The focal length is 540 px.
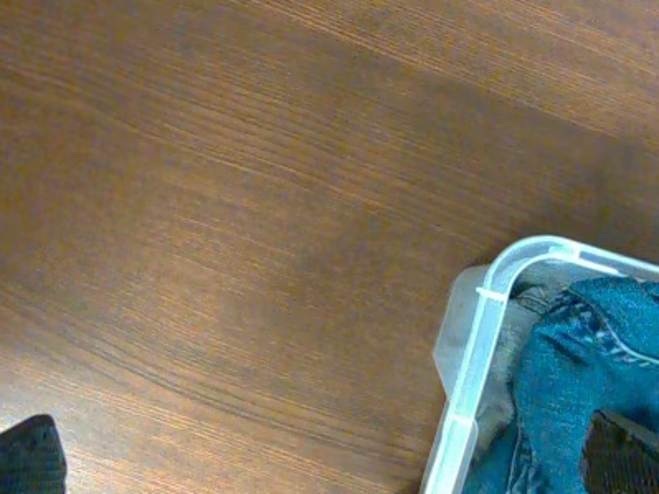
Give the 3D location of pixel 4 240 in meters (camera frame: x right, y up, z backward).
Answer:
(-0.227, 0.005, -0.371)

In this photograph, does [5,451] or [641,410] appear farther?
[641,410]

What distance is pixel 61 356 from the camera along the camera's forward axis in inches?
14.63

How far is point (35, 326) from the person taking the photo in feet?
1.218

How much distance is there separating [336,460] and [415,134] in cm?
23.3

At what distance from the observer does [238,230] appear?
371mm

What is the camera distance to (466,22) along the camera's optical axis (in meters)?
0.369

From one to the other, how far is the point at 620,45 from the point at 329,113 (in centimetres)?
20.6

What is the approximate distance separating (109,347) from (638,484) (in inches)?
14.02

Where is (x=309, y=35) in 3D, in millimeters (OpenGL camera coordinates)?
(-14, 145, -369)

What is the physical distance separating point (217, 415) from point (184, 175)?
16.8cm

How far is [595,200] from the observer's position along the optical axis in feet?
1.218

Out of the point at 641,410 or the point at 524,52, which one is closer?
the point at 641,410

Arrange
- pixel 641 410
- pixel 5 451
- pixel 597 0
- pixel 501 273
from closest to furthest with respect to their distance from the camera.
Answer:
pixel 5 451 < pixel 501 273 < pixel 641 410 < pixel 597 0

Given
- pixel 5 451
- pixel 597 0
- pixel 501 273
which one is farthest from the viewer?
pixel 597 0

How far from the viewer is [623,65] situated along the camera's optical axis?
1.214 feet

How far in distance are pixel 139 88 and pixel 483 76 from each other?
237 mm

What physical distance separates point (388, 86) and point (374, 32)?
0.039 m

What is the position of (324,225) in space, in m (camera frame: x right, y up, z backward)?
(-0.003, 0.015, -0.371)

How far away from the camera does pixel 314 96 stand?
0.370 m

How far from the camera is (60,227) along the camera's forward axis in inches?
14.59

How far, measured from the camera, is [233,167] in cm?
37.0
